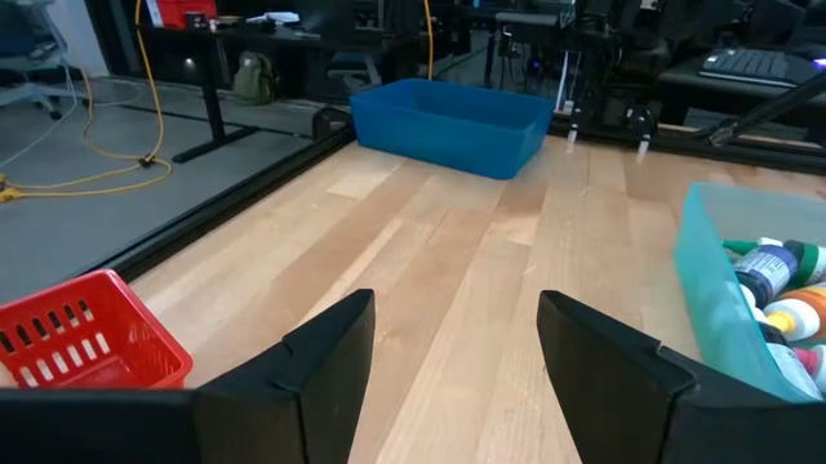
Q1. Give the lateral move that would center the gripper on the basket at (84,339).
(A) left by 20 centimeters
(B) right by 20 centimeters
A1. (A) left by 20 centimeters

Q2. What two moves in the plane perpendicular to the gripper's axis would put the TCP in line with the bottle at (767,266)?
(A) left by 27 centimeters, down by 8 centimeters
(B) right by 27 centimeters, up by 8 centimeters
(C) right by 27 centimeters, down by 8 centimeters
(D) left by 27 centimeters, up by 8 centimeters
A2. (C) right by 27 centimeters, down by 8 centimeters

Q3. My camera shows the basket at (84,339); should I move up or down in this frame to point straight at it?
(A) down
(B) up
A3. (A) down

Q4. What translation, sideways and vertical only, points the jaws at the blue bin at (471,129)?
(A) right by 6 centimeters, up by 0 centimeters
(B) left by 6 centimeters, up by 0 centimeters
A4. (A) right by 6 centimeters, up by 0 centimeters

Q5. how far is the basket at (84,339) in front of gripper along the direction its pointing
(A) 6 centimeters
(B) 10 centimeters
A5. (B) 10 centimeters

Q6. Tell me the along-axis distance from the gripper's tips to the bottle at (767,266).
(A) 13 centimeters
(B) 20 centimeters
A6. (B) 20 centimeters

